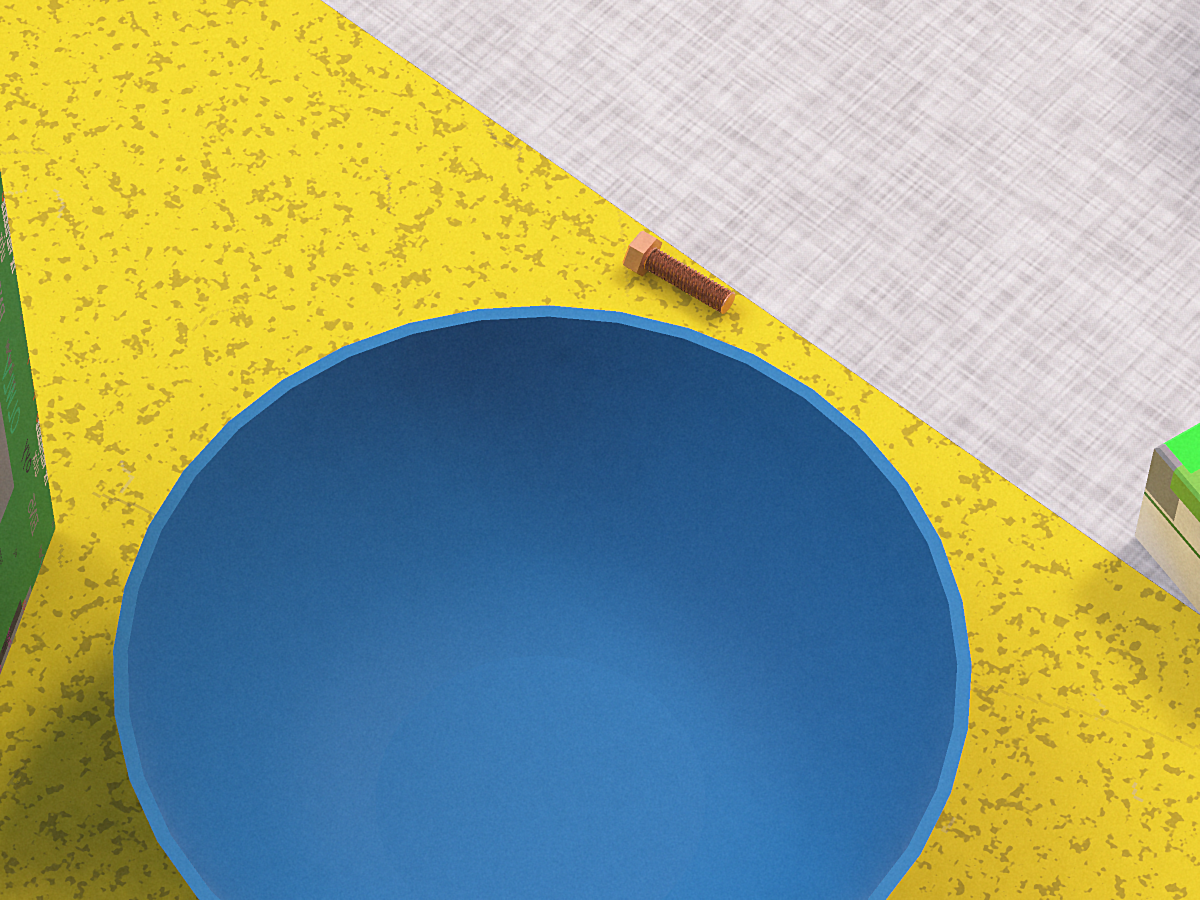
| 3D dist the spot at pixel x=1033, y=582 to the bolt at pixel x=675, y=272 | 11.4 cm. |
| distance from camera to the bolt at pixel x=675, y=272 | 105.6 cm. |
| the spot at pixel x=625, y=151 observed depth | 108.3 cm. |
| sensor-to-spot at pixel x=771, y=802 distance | 97.8 cm. |
